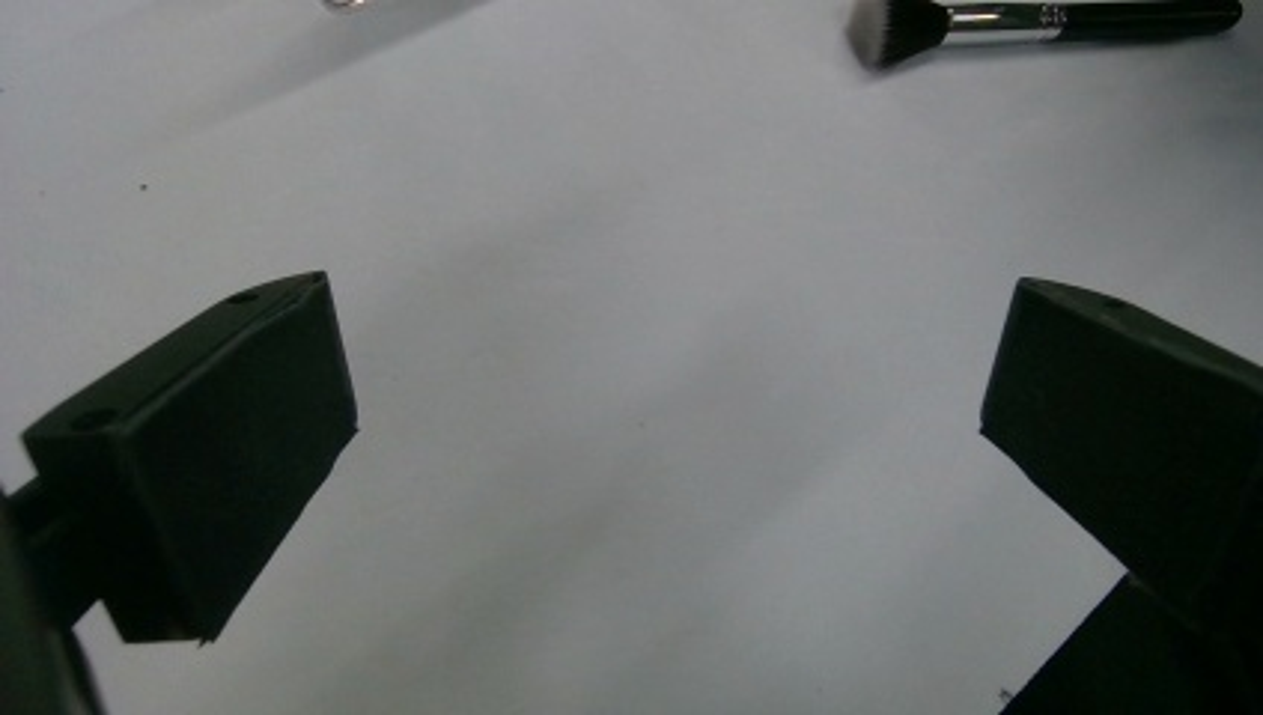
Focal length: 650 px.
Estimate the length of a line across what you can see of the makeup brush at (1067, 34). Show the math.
Actual span ≈ 14.0 cm
Endpoints: (847, 34), (1207, 34)
Span in the image = 1207 - 847 = 360 px
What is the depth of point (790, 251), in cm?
19.7
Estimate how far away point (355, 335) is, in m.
0.179
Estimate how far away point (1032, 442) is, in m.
0.083
